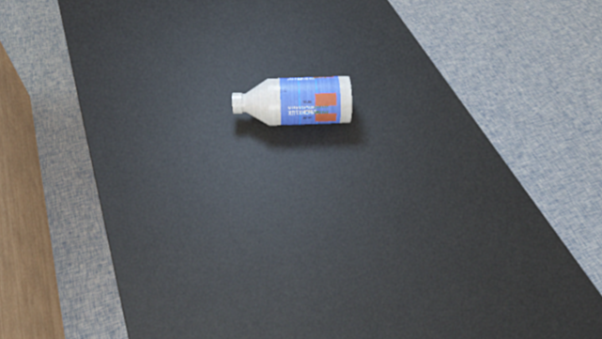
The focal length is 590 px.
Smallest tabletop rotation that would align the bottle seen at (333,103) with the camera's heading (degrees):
86 deg
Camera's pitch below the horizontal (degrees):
56 deg
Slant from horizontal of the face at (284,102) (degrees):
44 deg
